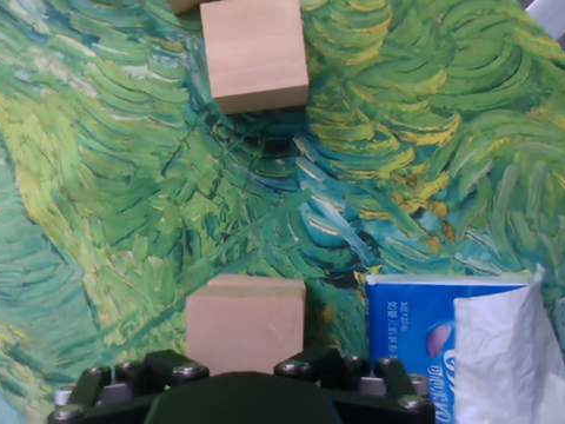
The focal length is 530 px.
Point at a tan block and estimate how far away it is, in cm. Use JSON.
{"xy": [251, 27], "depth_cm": 32.6}
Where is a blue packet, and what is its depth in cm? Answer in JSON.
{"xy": [410, 299], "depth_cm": 32.7}
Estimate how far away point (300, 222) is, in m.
0.38
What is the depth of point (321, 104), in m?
0.38
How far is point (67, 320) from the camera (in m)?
0.39
